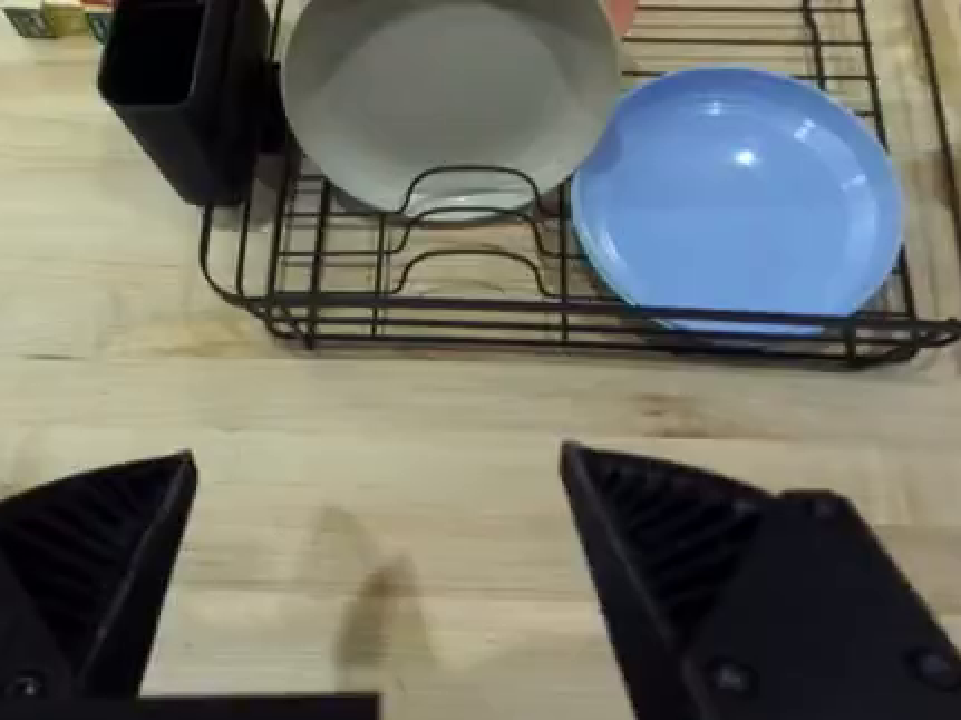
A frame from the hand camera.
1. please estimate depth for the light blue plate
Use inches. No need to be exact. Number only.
19
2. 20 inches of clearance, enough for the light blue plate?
Yes.
